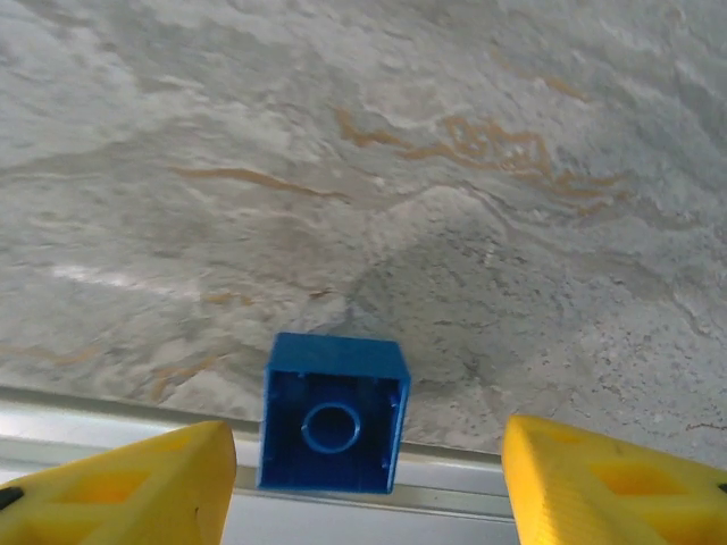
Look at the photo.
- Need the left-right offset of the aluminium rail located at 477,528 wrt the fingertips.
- For the aluminium rail located at 477,528: 3.5 cm right.
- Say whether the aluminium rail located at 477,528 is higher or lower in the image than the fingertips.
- In the image, the aluminium rail located at 477,528 appears lower than the fingertips.
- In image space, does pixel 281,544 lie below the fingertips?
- Yes.
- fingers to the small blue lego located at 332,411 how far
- That's about 1.7 cm.
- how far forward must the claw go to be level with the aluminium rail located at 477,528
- Something like 2.2 cm.
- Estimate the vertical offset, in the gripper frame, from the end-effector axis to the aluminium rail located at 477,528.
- The up/down offset of the aluminium rail located at 477,528 from the tool axis, in gripper coordinates, is 6.1 cm down.
